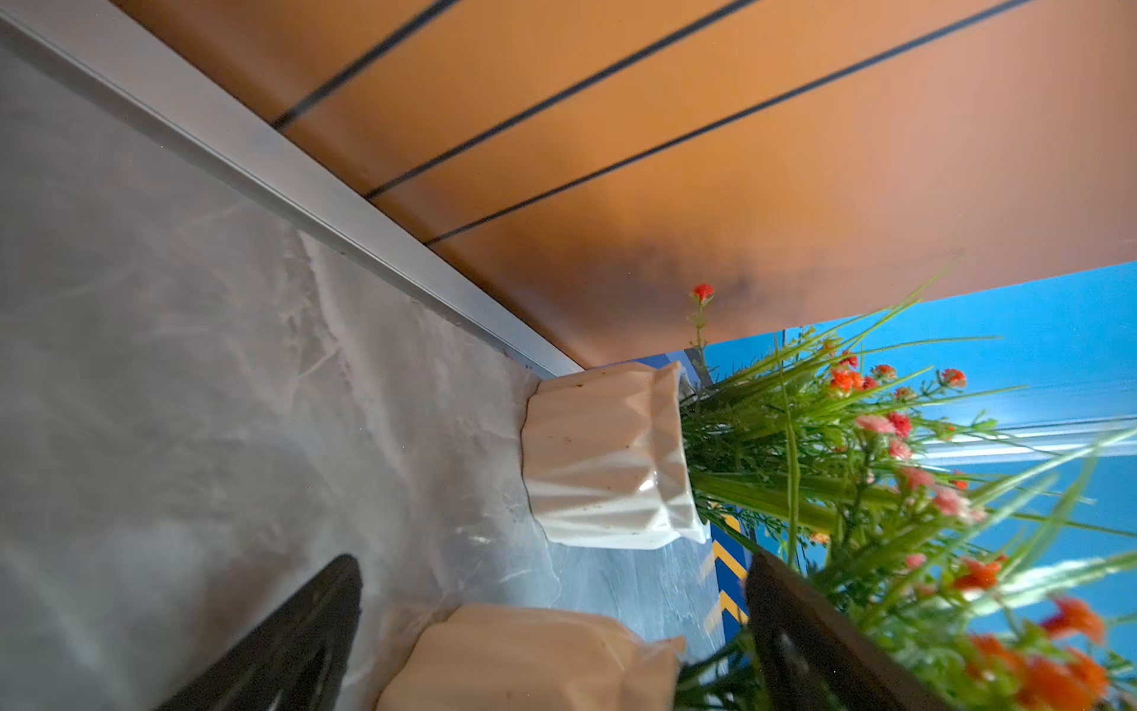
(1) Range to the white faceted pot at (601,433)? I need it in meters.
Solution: 0.190 m
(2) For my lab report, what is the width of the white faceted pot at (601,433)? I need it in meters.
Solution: 0.079 m
